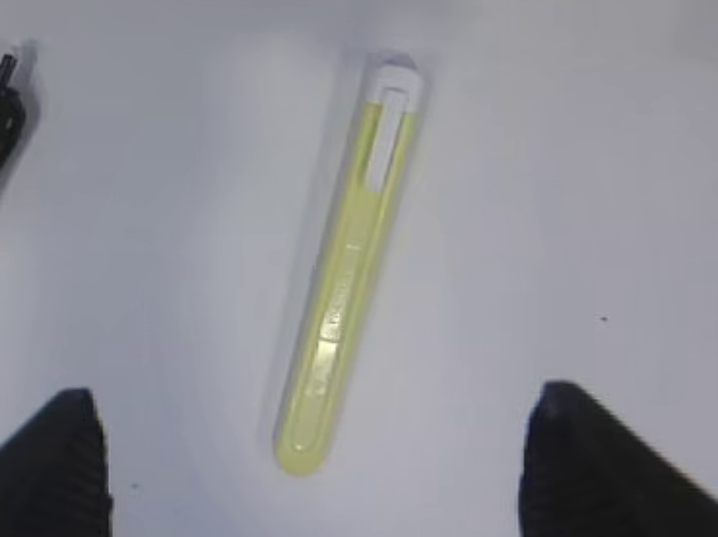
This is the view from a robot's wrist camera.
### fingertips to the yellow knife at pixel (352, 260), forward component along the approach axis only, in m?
0.150 m ahead.

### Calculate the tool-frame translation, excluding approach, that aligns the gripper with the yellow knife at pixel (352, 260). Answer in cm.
Aligning the claw with the yellow knife at pixel (352, 260) in the end effector's frame takes 1.6 cm to the right and 5.6 cm down.

